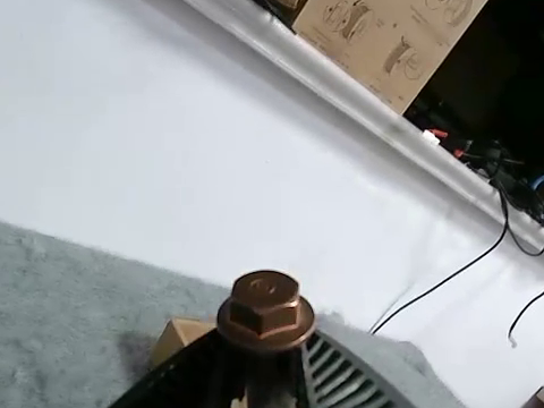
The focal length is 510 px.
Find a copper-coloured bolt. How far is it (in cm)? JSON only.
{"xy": [265, 316], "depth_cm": 11.4}
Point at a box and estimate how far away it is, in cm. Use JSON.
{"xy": [389, 35], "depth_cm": 54.7}
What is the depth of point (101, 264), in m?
0.467
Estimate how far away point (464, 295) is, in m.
0.817
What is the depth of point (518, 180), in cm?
79.6
